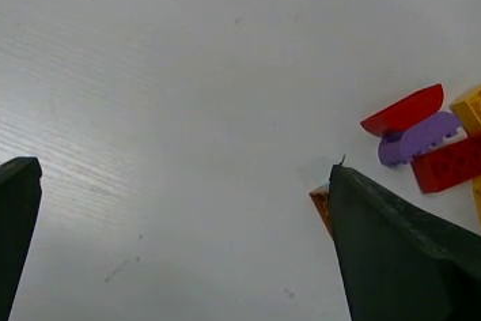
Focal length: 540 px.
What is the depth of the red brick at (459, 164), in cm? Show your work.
Physical size: about 3.2 cm
Endpoints: (451, 143), (466, 182)
Size in the image = sqrt((466 - 451)^2 + (182 - 143)^2) = 42 px
Distance = focal length * physical size / size in the image = 540 * 3.2 / 42 = 41.1 cm
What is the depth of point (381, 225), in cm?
10.5
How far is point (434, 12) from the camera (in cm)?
47.0
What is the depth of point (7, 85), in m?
0.375
